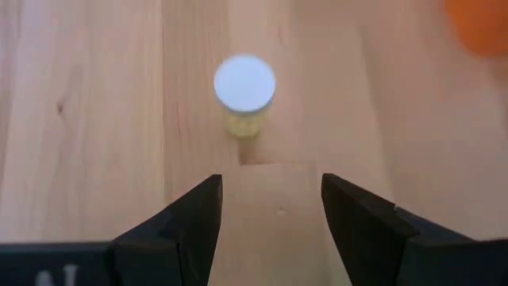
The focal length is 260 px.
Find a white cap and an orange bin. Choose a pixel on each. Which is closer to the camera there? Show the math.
White cap: pixel (244, 75), depth ~ 11.5 cm
Orange bin: pixel (479, 16), depth ~ 17.1 cm
Compare the depths: 11.5 < 17.1
Answer: white cap
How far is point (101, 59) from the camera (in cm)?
18.1
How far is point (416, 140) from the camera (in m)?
0.180
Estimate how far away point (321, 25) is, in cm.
19.9
